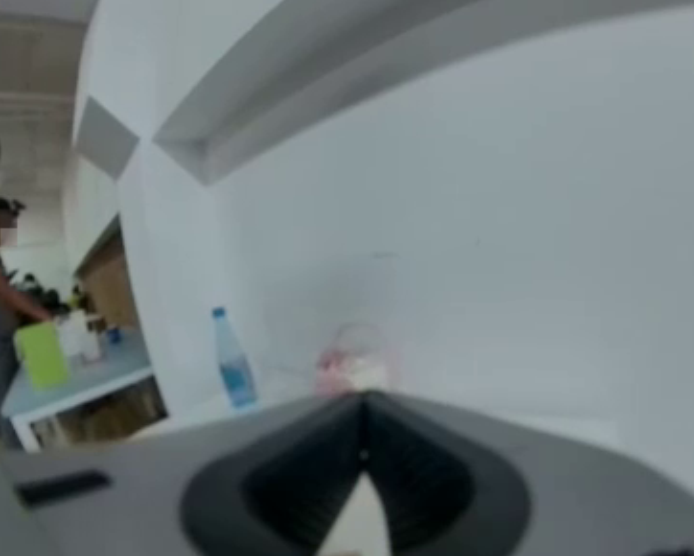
Looking at the spot at <158, 372> and the spot at <309, 257>, what sits nearer the lens is the spot at <309, 257>.
Of the spot at <558, 409> and the spot at <606, 215>, the camera is farther from the spot at <558, 409>.
Relative to the camera, the spot at <183, 39> sits at a depth of 20.1 inches.
The distance separating the spot at <158, 372> and the spot at <558, 409> is roughly 46.5 inches.
Measured from the camera, the spot at <545, 171> is 13.0 inches away.
